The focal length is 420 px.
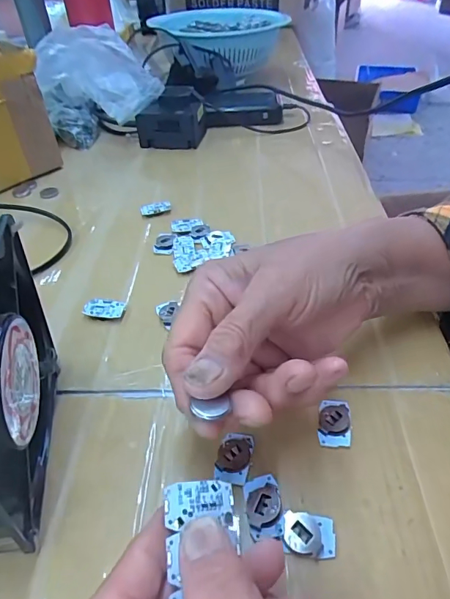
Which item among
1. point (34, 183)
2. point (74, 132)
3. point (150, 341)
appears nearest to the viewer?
point (150, 341)

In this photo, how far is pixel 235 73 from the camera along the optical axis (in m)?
0.68

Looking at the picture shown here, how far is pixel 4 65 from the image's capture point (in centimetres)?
40.0

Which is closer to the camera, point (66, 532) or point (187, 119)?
point (66, 532)

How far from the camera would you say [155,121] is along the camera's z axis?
517 mm

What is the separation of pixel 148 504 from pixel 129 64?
49.0 centimetres

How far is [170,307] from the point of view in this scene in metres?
0.31

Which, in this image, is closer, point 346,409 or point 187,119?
point 346,409

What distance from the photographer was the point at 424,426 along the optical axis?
0.24 metres

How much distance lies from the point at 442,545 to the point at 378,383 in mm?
92

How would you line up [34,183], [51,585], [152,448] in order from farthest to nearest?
[34,183] > [152,448] > [51,585]

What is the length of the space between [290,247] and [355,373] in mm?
102

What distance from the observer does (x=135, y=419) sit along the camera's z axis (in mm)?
255

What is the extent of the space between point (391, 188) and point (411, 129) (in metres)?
0.70

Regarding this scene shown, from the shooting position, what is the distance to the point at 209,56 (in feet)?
2.11

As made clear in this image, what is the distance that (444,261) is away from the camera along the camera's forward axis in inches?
10.37

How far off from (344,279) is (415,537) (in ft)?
0.42

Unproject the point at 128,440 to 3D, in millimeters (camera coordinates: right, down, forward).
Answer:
(-56, 81, 244)

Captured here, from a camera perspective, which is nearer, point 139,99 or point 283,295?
point 283,295

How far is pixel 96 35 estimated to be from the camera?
50.4 cm

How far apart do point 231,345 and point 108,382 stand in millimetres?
118

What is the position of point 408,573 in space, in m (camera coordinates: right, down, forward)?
(0.083, 0.123, 0.190)

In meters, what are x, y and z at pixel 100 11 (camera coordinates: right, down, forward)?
(-0.191, -0.445, 0.651)
